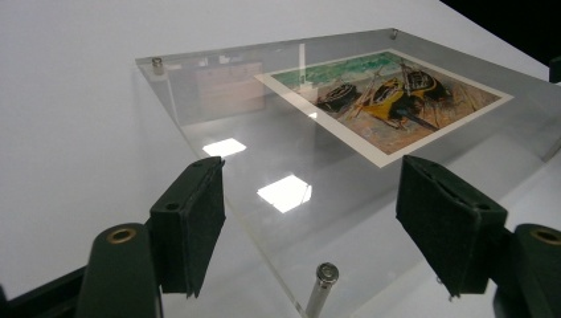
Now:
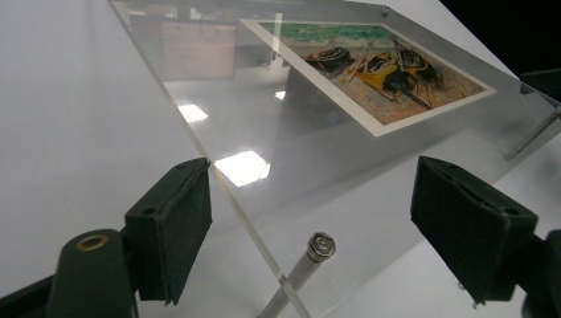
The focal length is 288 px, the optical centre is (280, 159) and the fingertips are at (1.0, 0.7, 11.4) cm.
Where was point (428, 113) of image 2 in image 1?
[434, 134]
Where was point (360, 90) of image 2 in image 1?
[366, 124]
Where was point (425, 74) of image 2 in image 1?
[433, 94]
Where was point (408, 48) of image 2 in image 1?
[415, 69]
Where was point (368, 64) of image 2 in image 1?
[374, 95]
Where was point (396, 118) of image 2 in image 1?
[401, 146]
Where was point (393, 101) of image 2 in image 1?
[398, 128]
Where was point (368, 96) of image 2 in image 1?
[373, 128]
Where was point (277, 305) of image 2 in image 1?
out of view
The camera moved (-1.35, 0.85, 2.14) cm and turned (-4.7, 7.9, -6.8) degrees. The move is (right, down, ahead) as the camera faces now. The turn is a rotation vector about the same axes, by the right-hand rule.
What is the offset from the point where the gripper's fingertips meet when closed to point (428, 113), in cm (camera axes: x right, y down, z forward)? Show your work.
Match in image 1: (434, 134)
Lens distortion: small
With the camera's turn undone = (434, 134) rotated by (4.7, -7.9, 6.8) degrees = (390, 128)
Parallax in x = 390 - 428 = -38 px
Pixels from centre = 390 - 280 = 110 px
Depth = (focal length * move right - pixels from centre * move ahead) / parallax = (288 * (-1.35) - 110 * 2.14) / (-38) = (-388.8 - 235.4) / (-38) = -624.2 / (-38) = 16.4 cm
Right of the camera = (x - centre x) * depth / focal length = (428 - 280) * 16.4 / 288 = 8.4 cm
Down from the camera = (y - centre y) * depth / focal length = (113 - 159) * 16.4 / 288 = -2.6 cm
Offset = (right, down, depth) - fingertips = (8.4, -2.6, 16.4) - (1.0, 0.7, 11.4) = (7.4, -3.3, 5.0) cm
Between the fingers? no
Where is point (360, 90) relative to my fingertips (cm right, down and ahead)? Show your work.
Match in image 1: (366, 124)
Lens distortion: small
With the camera's turn undone = (366, 124) rotated by (4.7, -7.9, 6.8) degrees = (330, 109)
Parallax in x = 330 - 360 = -30 px
Pixels from centre = 330 - 280 = 50 px
Depth = (focal length * move right - pixels from centre * move ahead) / parallax = (288 * (-1.35) - 50 * 2.14) / (-30) = (-388.8 - 107) / (-30) = -495.8 / (-30) = 16.5 cm
Right of the camera = (x - centre x) * depth / focal length = (360 - 280) * 16.5 / 288 = 4.6 cm
Down from the camera = (y - centre y) * depth / focal length = (90 - 159) * 16.5 / 288 = -4.0 cm
Offset = (right, down, depth) - fingertips = (4.6, -4.0, 16.5) - (1.0, 0.7, 11.4) = (3.6, -4.7, 5.1) cm
Between the fingers? no
